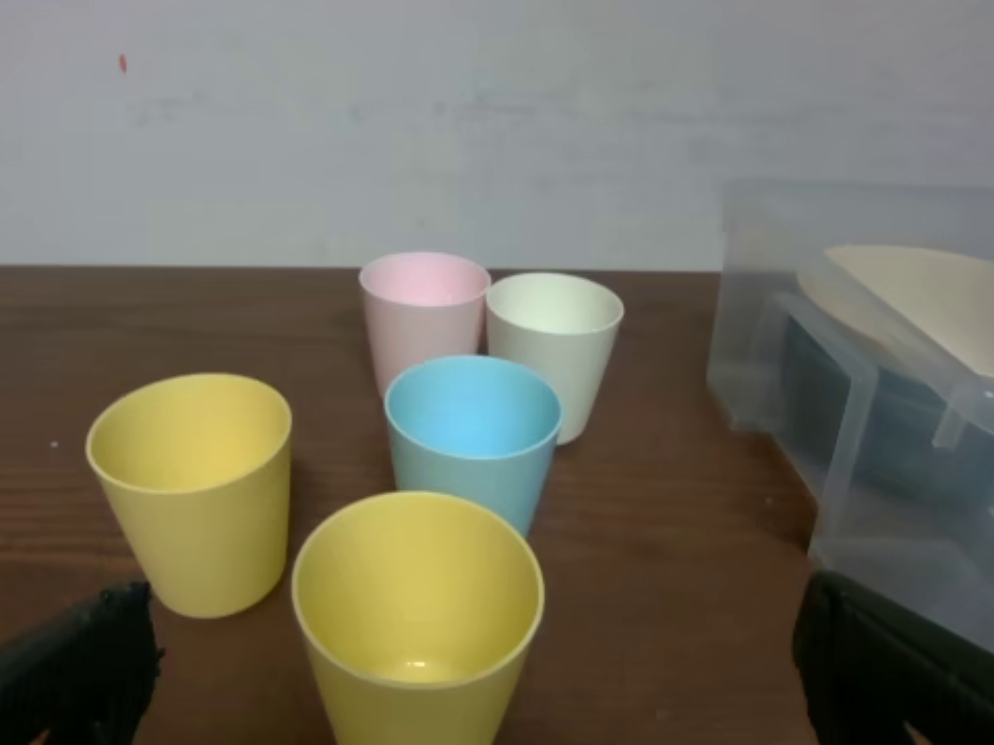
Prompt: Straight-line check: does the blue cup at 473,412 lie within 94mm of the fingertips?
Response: No

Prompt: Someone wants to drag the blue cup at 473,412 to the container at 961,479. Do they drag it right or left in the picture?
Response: right

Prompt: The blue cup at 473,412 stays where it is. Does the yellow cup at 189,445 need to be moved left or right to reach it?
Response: right

